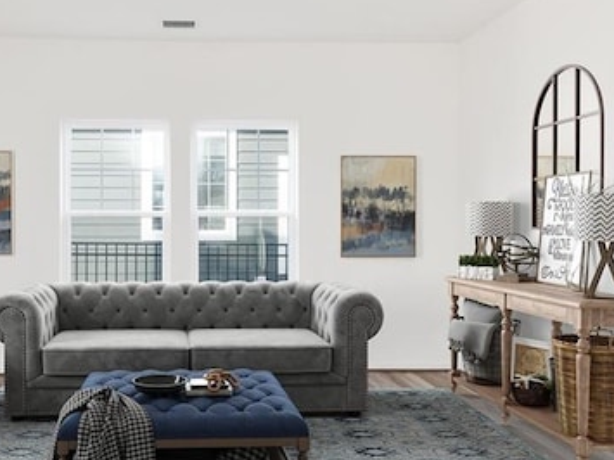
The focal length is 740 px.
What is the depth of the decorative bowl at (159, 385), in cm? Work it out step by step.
Opposite edges: (133, 384), (185, 384)
True size ≈ 26.1 cm
Size in pixels = 185 - 133 = 52 px
Depth = focal length * true size / size in pixels = 740 * 26.1 / 52 = 371.4 cm
